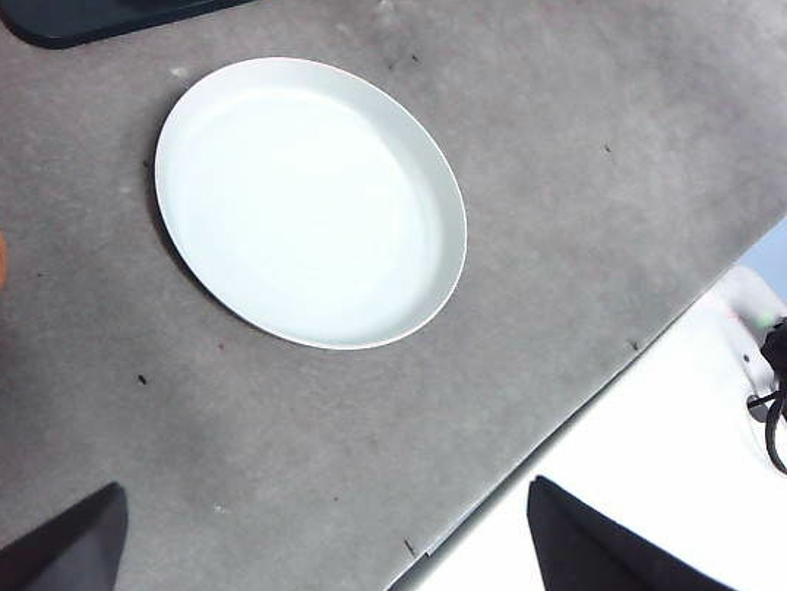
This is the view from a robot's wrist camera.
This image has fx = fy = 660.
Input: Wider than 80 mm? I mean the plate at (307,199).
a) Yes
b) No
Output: a) Yes
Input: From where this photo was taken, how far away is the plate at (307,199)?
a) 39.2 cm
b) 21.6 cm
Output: a) 39.2 cm
